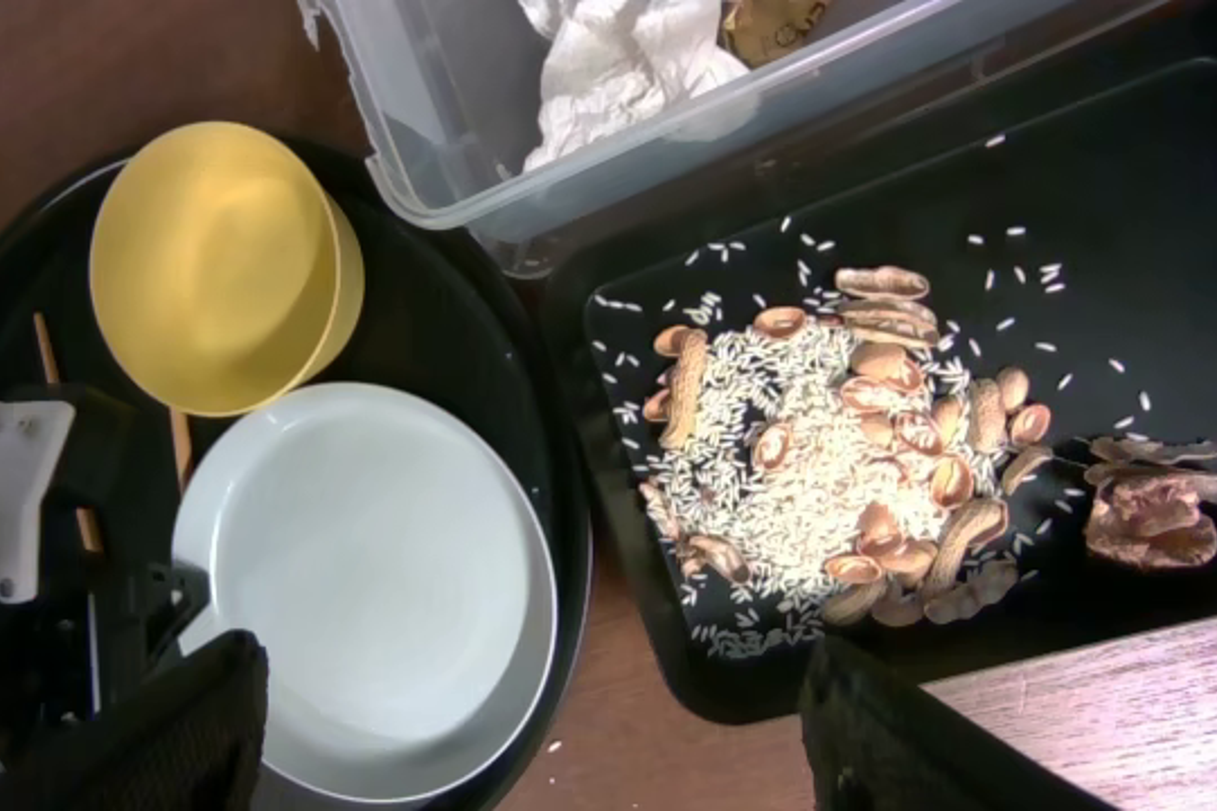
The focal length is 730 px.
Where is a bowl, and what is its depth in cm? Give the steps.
Location: (228, 280)
Endpoints: (112, 352), (320, 190)
Size in the image = √((320 - 112)² + (352 - 190)²) = 264 px
Real size ≈ 11.5 cm
Distance from the camera = focal length × real size / size in the image = 730 × 11.5 / 264 = 31.8 cm
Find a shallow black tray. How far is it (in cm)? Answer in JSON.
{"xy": [1118, 170], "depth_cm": 26.1}
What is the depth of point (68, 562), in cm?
25.2
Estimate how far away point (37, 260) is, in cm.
37.2
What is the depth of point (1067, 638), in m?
0.26
